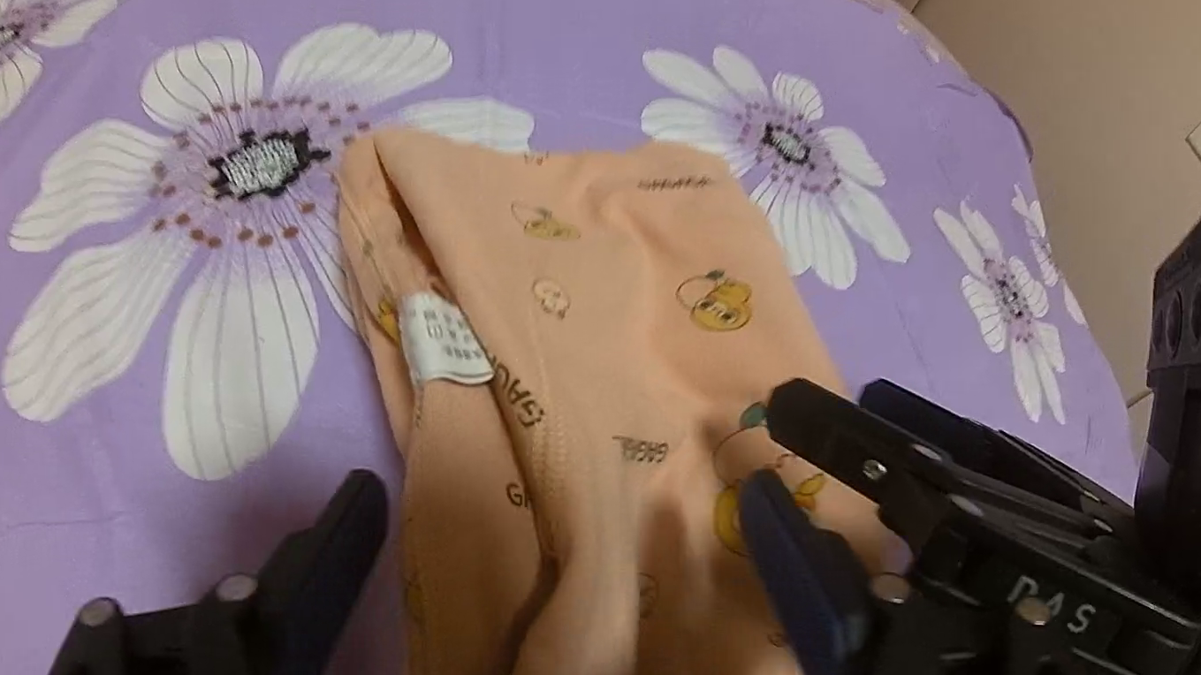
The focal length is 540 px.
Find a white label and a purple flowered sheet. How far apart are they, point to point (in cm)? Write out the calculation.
White label: pixel (441, 337), depth ~ 13.7 cm
Purple flowered sheet: pixel (127, 465), depth ~ 12.0 cm
Difference across the image ~ 10.8 cm
Depth difference = 13.7 - 12.0 = 1.7 cm
Distance = sqrt(difference across the image**2 + depth difference**2) = sqrt(10.8**2 + 1.7**2) = 10.9 cm
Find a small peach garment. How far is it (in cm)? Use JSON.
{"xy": [604, 394], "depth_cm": 15.1}
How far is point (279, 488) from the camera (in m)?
0.138
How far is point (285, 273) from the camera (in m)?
0.174
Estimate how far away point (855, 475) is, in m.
0.118
